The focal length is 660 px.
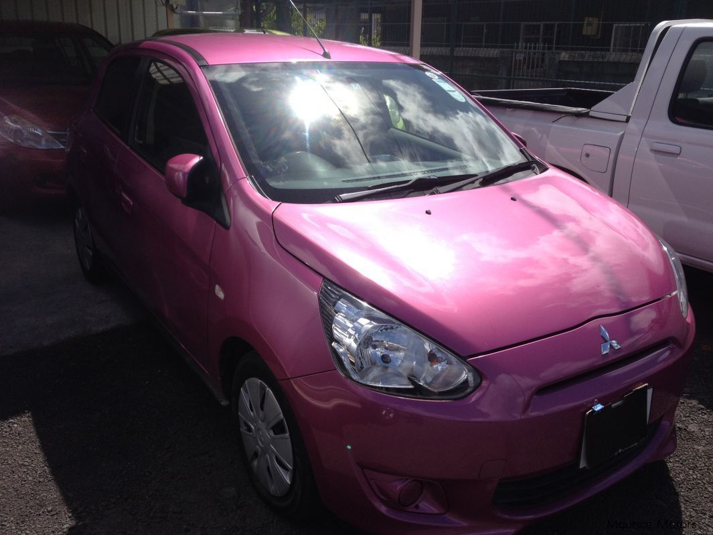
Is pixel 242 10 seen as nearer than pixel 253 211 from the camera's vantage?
No

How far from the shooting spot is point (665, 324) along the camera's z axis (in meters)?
2.29

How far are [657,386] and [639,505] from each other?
0.58 m

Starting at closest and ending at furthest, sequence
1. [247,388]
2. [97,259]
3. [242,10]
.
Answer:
[247,388] < [97,259] < [242,10]

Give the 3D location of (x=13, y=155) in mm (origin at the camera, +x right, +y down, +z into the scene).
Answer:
(-2961, -970, 5681)

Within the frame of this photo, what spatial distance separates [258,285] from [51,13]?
9049 mm

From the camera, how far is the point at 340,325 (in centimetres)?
205

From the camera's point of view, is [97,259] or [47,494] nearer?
[47,494]

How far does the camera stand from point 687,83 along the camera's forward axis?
13.4 ft

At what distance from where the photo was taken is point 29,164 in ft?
18.7

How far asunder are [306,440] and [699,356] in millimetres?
2564

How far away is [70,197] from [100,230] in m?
0.81

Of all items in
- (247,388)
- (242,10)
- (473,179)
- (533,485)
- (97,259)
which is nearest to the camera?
(533,485)

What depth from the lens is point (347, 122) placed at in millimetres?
2953

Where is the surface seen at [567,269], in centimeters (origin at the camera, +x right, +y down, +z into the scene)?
(73, 1, 229)

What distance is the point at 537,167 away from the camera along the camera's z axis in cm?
325

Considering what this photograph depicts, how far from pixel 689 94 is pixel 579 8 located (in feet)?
30.5

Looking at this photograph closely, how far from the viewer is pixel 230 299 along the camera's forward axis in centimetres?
242

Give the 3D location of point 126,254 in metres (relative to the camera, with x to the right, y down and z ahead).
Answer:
(-1.24, -0.07, 3.53)

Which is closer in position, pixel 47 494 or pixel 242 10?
pixel 47 494

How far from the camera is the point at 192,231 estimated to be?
108 inches

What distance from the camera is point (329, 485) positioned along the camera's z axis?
2.09 m

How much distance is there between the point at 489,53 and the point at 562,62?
5.39 ft
